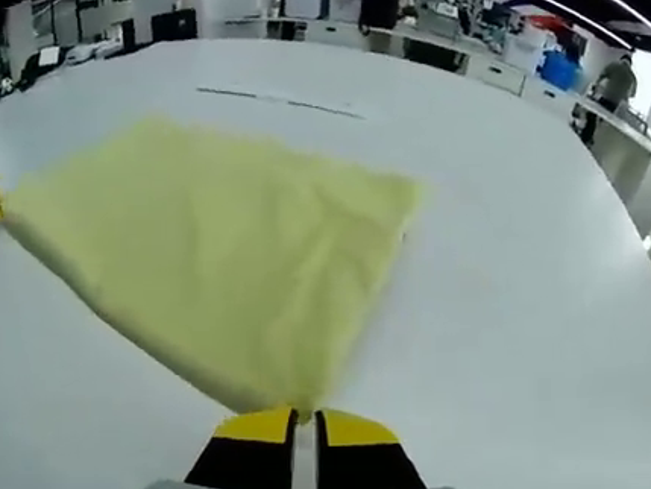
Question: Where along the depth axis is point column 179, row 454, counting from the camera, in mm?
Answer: 110mm

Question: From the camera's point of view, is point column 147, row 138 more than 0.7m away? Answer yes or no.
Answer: No

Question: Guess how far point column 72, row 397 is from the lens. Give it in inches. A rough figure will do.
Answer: 5in

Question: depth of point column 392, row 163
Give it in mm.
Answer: 315mm

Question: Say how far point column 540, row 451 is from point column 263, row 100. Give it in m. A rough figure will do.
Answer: 0.49m

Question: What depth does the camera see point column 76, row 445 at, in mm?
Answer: 98mm

